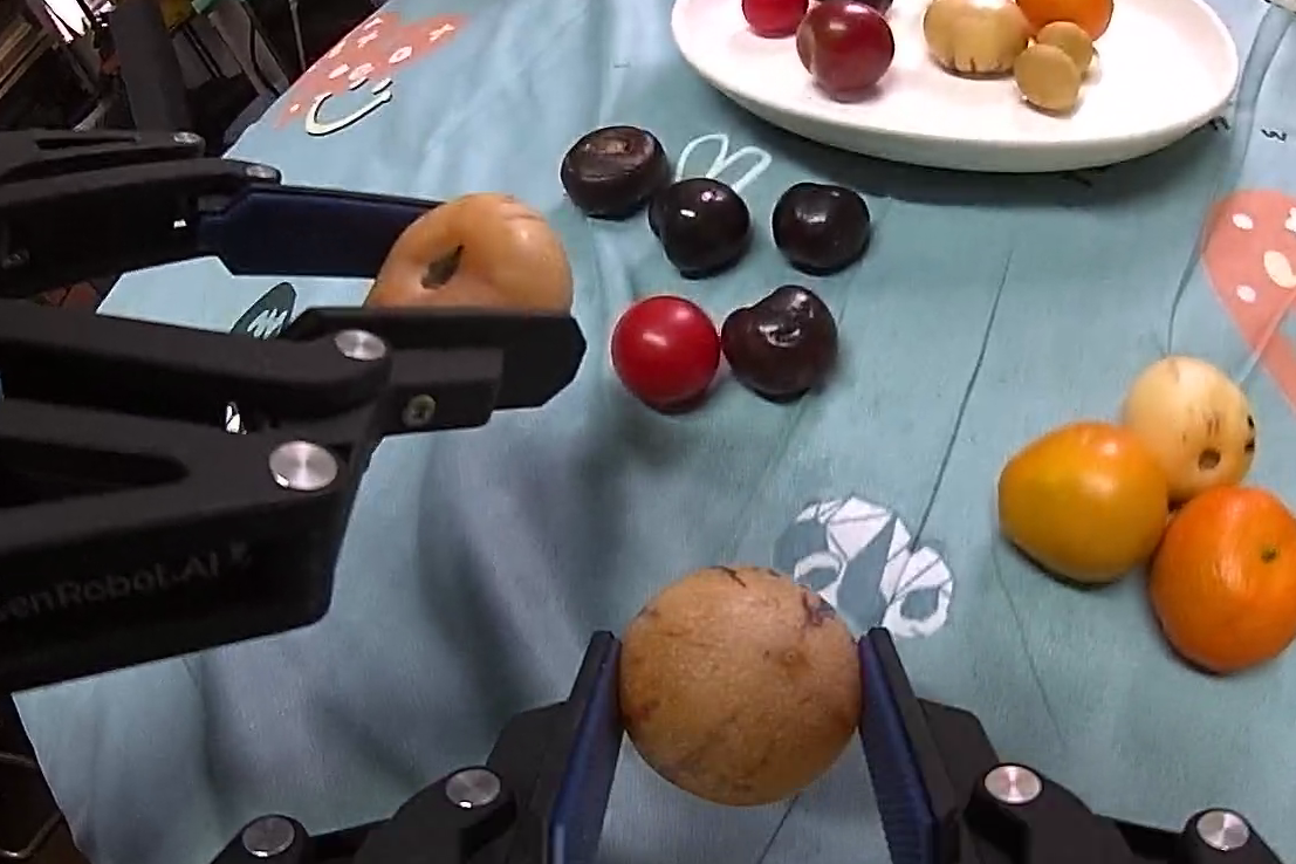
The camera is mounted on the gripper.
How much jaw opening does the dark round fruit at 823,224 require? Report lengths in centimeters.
3.1 cm.
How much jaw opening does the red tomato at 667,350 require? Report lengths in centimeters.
3.1 cm.
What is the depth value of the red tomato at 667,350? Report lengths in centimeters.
19.9 cm.
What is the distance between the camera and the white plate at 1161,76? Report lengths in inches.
9.6 in.
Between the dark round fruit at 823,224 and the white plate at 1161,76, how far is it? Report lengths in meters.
0.188 m.
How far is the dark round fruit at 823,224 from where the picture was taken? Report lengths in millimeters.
219 mm.
